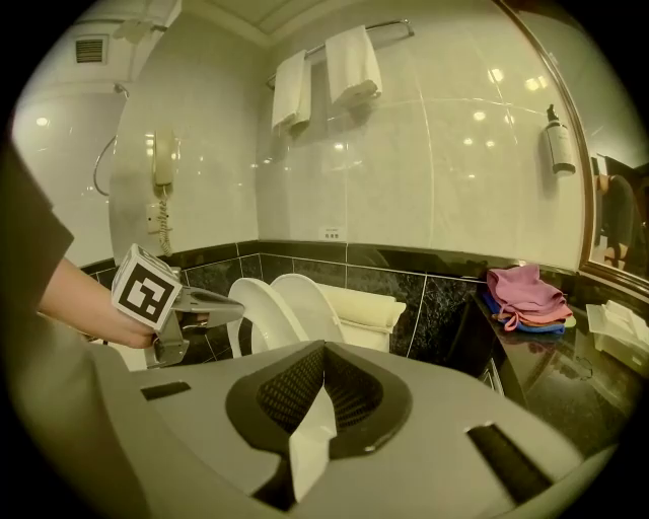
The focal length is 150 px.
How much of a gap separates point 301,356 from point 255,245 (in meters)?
0.694

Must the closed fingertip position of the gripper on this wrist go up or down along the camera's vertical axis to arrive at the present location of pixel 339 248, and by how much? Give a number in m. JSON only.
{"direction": "up", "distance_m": 0.102}

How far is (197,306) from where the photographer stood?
0.175m

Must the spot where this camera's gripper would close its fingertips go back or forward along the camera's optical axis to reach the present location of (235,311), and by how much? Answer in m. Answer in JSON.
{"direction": "forward", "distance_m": 0.121}

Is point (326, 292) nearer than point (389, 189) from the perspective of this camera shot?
No

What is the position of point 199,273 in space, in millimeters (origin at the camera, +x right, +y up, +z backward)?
(-480, -33, -482)

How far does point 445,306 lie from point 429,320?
6.2cm

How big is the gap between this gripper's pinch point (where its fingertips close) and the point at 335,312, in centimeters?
19.0

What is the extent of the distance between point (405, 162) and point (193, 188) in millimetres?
684

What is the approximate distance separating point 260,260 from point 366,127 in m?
0.686

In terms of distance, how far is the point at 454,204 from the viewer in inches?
11.22

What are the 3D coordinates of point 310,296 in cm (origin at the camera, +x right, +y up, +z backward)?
(-3.3, -7.0, -32.7)

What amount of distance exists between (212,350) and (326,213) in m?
0.739

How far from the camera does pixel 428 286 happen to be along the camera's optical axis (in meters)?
0.360

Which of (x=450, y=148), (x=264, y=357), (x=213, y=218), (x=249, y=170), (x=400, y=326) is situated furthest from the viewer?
(x=249, y=170)

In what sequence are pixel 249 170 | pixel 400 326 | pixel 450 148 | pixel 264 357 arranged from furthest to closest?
pixel 249 170 > pixel 400 326 > pixel 450 148 > pixel 264 357

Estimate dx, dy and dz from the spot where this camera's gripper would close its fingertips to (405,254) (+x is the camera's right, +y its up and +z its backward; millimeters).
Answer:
(215, 78, -270)

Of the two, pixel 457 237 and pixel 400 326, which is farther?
pixel 400 326

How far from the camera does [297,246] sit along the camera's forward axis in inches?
22.39

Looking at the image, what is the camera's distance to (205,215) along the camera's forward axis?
47.5 cm

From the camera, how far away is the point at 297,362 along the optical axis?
7.8cm

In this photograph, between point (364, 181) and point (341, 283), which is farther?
point (341, 283)

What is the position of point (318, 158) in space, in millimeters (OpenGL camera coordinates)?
(-23, 344, -439)

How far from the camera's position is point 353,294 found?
1.410 feet

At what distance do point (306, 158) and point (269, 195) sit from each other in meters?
0.230

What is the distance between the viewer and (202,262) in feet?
1.598

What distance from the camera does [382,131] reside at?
322mm
